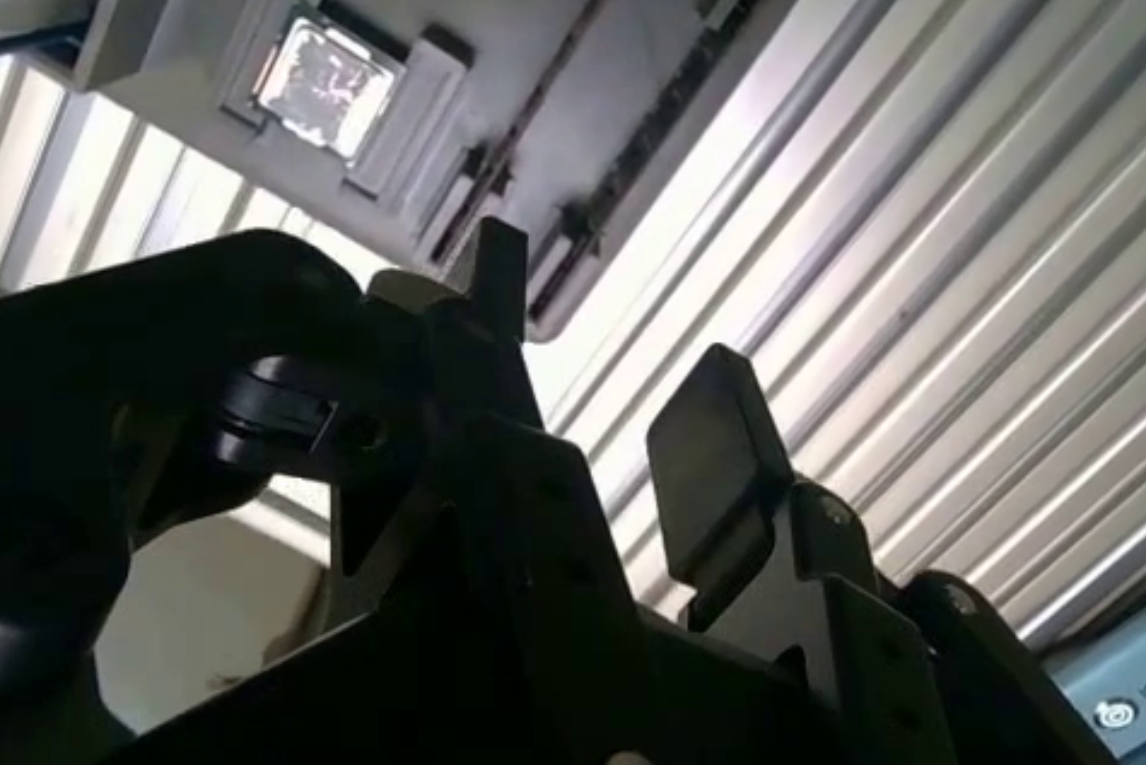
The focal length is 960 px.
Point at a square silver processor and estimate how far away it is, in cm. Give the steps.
Location: (326, 85)
Opposite edges: (273, 55), (379, 117)
Size in the image = √((379 - 273)² + (117 - 55)²) = 123 px
Actual size ≈ 3.6 cm
Depth = focal length × actual size / size in the image = 960 × 3.6 / 123 = 28.1 cm
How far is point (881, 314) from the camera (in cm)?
33.5
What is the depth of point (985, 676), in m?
0.100
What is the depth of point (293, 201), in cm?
31.3
